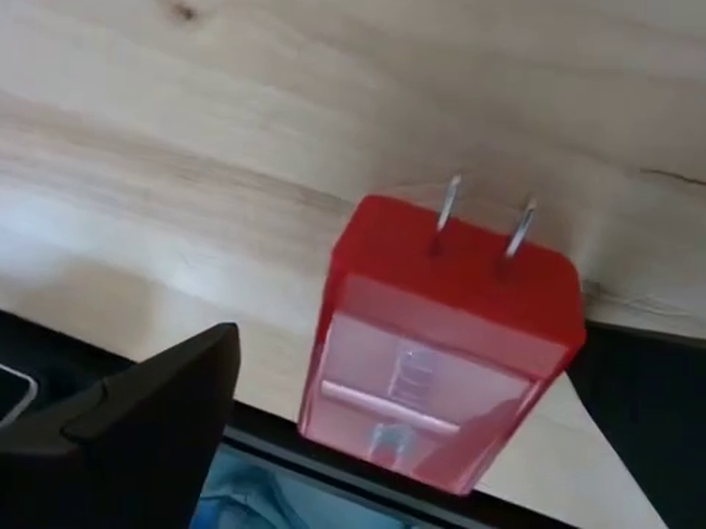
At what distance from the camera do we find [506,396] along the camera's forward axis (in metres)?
0.086

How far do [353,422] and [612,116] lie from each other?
7.8cm

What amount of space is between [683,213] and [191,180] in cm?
10.3

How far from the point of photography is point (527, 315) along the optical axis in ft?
0.264

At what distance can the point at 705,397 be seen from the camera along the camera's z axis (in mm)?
69

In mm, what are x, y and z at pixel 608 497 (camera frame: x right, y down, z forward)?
(75, 68, 137)

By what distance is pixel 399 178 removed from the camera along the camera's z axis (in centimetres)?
9.7

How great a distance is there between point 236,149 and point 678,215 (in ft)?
0.290

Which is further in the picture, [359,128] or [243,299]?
[243,299]

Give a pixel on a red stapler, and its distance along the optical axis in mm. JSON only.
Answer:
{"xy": [440, 346], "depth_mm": 84}

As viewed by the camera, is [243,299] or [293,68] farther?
[243,299]

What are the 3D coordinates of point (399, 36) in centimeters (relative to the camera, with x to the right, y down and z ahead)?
(0.8, -3.9, 8.1)

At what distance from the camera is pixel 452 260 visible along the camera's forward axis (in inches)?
3.48

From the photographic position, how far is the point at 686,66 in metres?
0.071

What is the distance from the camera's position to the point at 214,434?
0.094 metres

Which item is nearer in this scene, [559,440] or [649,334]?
[649,334]

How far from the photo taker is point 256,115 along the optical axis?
9.9 cm

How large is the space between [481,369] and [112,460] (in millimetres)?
59
